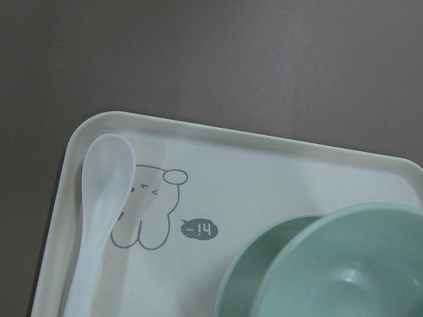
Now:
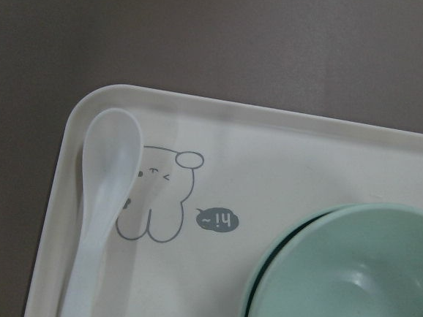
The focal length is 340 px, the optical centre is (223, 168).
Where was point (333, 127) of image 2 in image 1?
[299, 148]
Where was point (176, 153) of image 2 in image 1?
[164, 171]
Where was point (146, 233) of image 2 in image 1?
[137, 241]
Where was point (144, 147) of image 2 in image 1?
[136, 166]
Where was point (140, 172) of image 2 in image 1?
[133, 188]
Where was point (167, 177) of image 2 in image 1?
[155, 192]
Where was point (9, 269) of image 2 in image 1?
[16, 275]
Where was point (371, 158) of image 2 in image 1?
[331, 174]
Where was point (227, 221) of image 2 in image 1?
[207, 230]
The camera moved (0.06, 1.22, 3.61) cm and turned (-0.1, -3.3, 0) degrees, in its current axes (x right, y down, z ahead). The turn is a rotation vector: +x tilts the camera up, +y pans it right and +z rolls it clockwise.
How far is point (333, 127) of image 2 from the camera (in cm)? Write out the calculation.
In image 1: (299, 148)
Lens distortion: small
Without the rotation = (299, 148) rotated by (0.1, 3.3, 0) degrees = (320, 147)
Disparity in y = 147 − 127 = 20 px
Pixels from centre = 147 − 168 = -21 px
Depth = (focal length × move down − pixels from centre × move ahead) / disparity = (340 × 1.22 − (-21) × 3.61) / 20 = (414.8 − (-75.81)) / 20 = 490.61 / 20 = 24.5 cm
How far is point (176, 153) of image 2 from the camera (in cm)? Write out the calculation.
In image 1: (164, 171)
Lens distortion: small
Without the rotation = (164, 171) rotated by (0.1, 3.3, 0) degrees = (184, 170)
Disparity in y = 170 − 153 = 17 px
Pixels from centre = 170 − 168 = 2 px
Depth = (focal length × move down − pixels from centre × move ahead) / disparity = (340 × 1.22 − 2 × 3.61) / 17 = (414.8 − 7.22) / 17 = 407.58 / 17 = 24.0 cm
